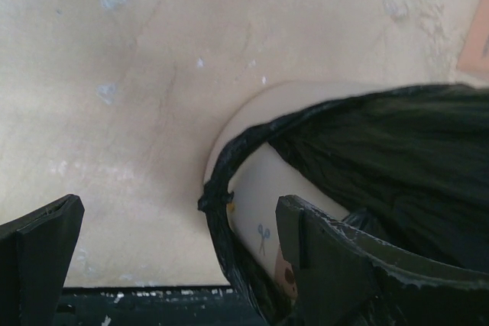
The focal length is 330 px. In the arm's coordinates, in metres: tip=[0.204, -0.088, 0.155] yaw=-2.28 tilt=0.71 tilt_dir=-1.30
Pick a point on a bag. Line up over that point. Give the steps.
Bag: pixel (406, 150)
Spot straight below the gripper: (115, 135)
Offset right in the image ≈ 0.097 m
Offset up in the image ≈ 0.022 m (as if seen from straight overhead; perspective puts the point's pixel below the landing spot)
Image right, in the arm's axes = (cos(yaw), sin(yaw)) = (cos(-2.28), sin(-2.28)) = (-0.651, -0.759)
Image up, in the arm's axes = (-sin(yaw), cos(yaw)) = (0.759, -0.651)
Move = offset right × image right + offset up × image up = 0.097 × (-0.651, -0.759) + 0.022 × (0.759, -0.651) = (-0.046, -0.088) m
Goal = tip + move = (0.204, -0.088) + (-0.046, -0.088) = (0.158, -0.176) m
Length of the move = √((-0.046)² + (-0.088)²) = 0.099 m
Already lined up (within 0.02 m)? 0.099 ≥ 0.02, so no
